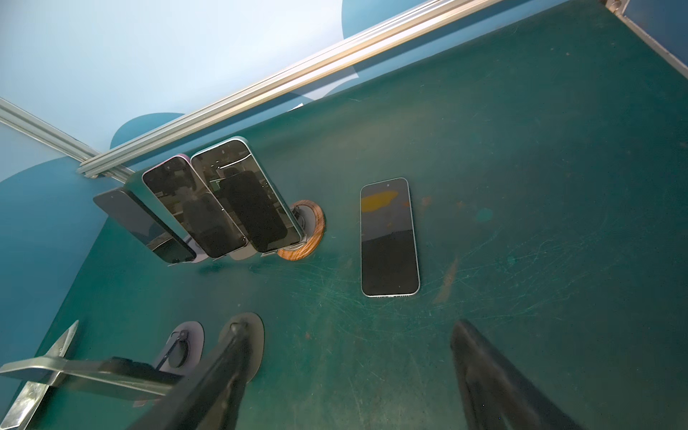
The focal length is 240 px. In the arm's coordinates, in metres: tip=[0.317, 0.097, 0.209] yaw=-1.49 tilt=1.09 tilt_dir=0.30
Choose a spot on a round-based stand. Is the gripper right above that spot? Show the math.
Round-based stand: at (306, 208)
Where the gripper would land: (418, 353)
Gap right in the image ~ -0.141 m
Gap up in the image ~ 0.189 m
Image right, in the arm's axes = (cos(yaw), sin(yaw)) = (cos(-1.49), sin(-1.49)) = (0.081, -0.997)
Image up, in the arm's axes = (-sin(yaw), cos(yaw)) = (0.997, 0.081)
Move = gap right * image right + gap up * image up = -0.141 * (0.081, -0.997) + 0.189 * (0.997, 0.081) = (0.177, 0.156) m
Goal = tip + move = (0.317, 0.097) + (0.177, 0.156) = (0.494, 0.253) m
Length of the move = sqrt(0.177**2 + 0.156**2) = 0.236 m
Lined up (within 0.02 m)? 0.236 >= 0.02, so no
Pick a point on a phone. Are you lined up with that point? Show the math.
Phone: at (390, 276)
Where the gripper would land: (418, 353)
Gap right in the image ~ -0.018 m
Gap up in the image ~ 0.074 m
Image right, in the arm's axes = (cos(yaw), sin(yaw)) = (cos(-1.49), sin(-1.49)) = (0.081, -0.997)
Image up, in the arm's axes = (-sin(yaw), cos(yaw)) = (0.997, 0.081)
Move = gap right * image right + gap up * image up = -0.018 * (0.081, -0.997) + 0.074 * (0.997, 0.081) = (0.072, 0.024) m
Goal = tip + move = (0.317, 0.097) + (0.072, 0.024) = (0.389, 0.121) m
Length of the move = sqrt(0.072**2 + 0.024**2) = 0.076 m
Lined up (within 0.02 m)? 0.076 >= 0.02, so no
